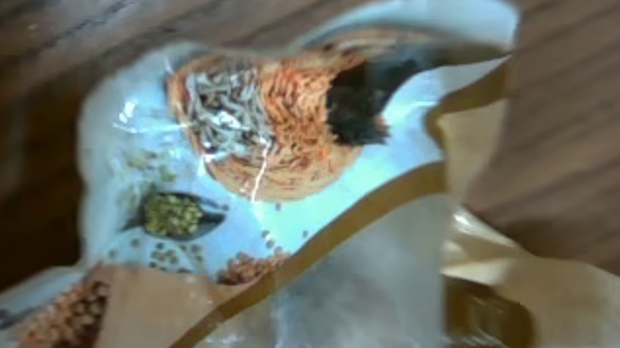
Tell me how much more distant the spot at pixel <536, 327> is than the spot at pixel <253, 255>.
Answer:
Approximately 1.2 inches.
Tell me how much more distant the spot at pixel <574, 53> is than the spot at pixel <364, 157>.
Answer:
Approximately 1.3 inches.
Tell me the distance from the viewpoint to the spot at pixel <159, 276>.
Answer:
Roughly 4.3 inches from the viewpoint.
